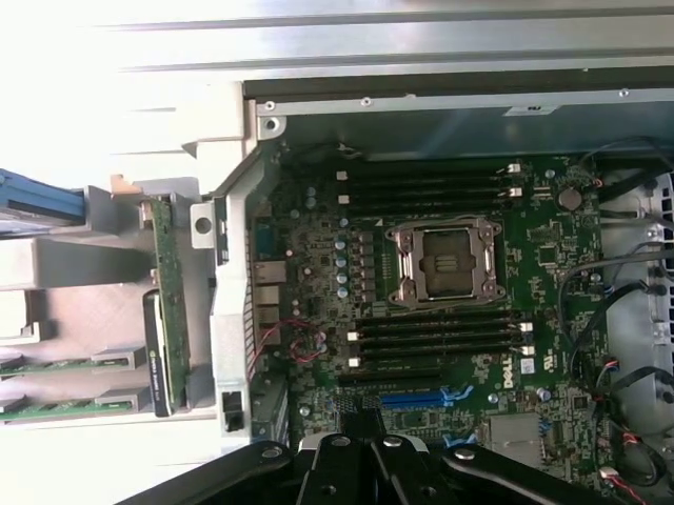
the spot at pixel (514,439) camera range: 35.5 cm
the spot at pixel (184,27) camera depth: 38.3 cm
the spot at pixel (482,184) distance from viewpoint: 36.2 cm
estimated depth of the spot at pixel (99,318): 36.5 cm
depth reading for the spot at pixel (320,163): 34.8 cm
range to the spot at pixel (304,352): 35.9 cm
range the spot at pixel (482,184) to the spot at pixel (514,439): 22.3 cm
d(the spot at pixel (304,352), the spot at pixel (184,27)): 31.9 cm
